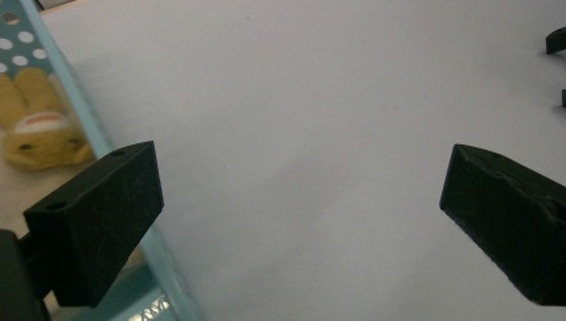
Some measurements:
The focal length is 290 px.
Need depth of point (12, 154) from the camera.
The camera is 0.15 m from point (12, 154).
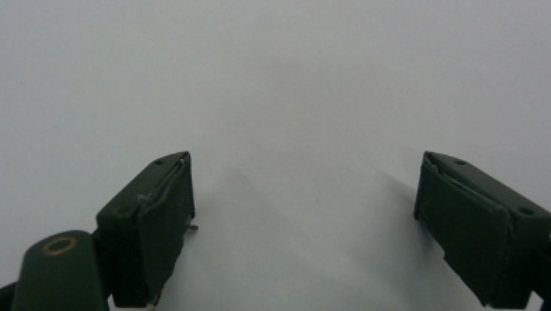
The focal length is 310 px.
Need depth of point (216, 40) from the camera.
The camera is 0.15 m from point (216, 40).
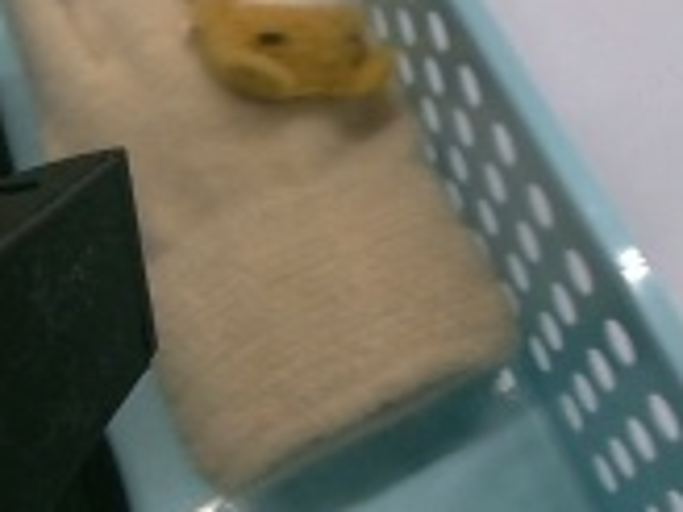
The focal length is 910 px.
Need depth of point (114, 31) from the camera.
The camera is 0.22 m from point (114, 31).
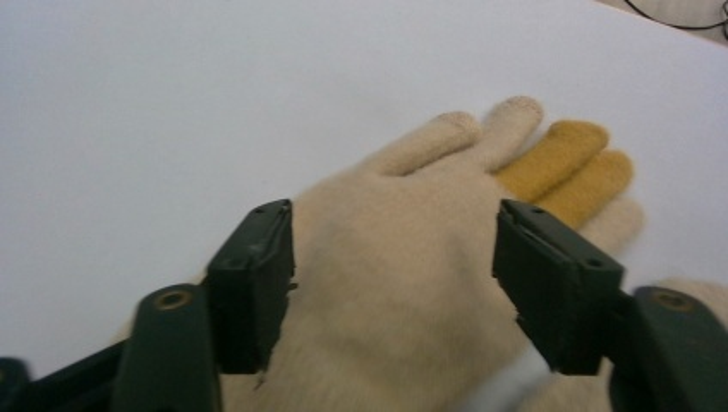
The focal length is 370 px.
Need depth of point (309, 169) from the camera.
The camera is 0.17 m from point (309, 169).
